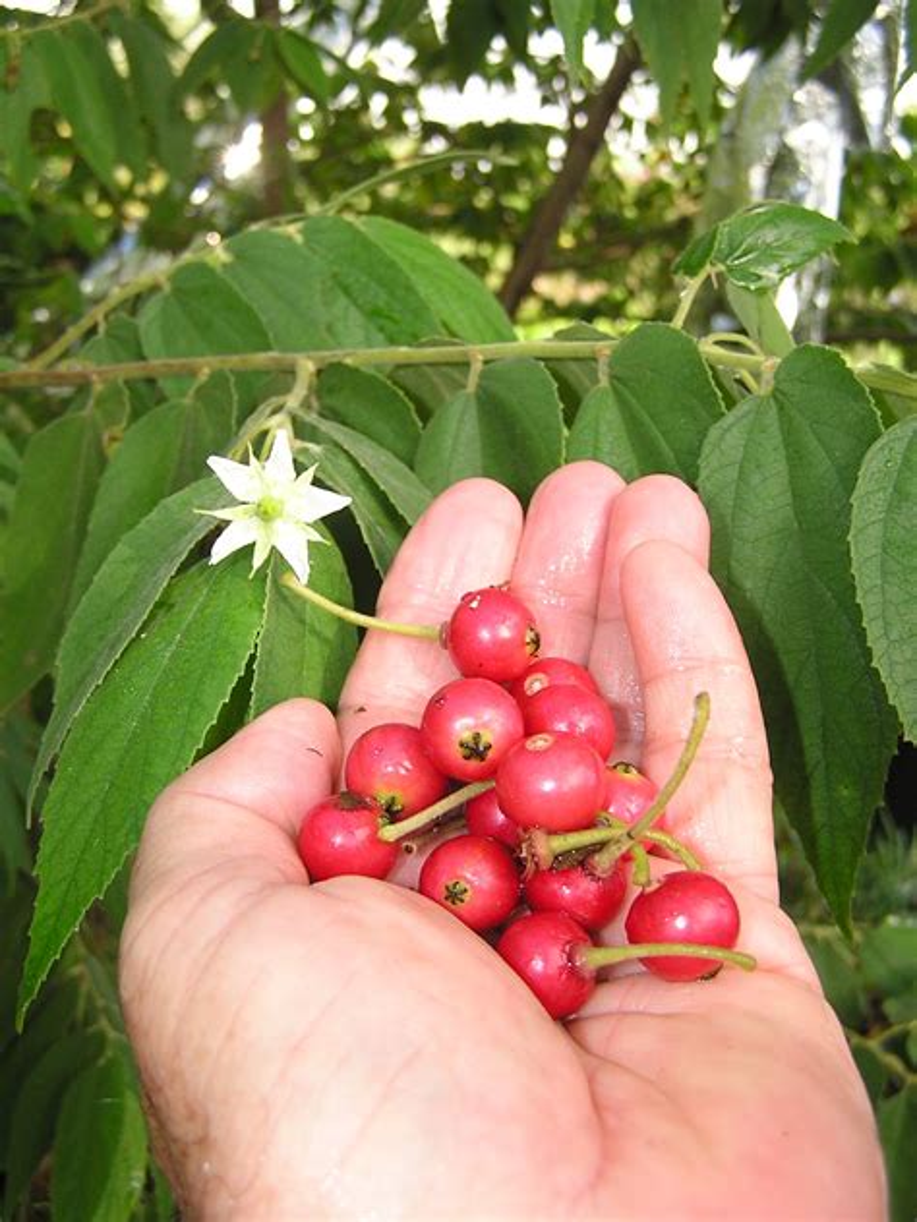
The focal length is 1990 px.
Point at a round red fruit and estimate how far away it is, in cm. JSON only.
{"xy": [683, 921], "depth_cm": 26.4}
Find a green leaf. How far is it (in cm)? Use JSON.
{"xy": [805, 598], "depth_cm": 28.8}
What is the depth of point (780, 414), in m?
0.294
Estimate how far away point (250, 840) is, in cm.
27.4
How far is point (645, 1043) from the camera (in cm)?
26.5
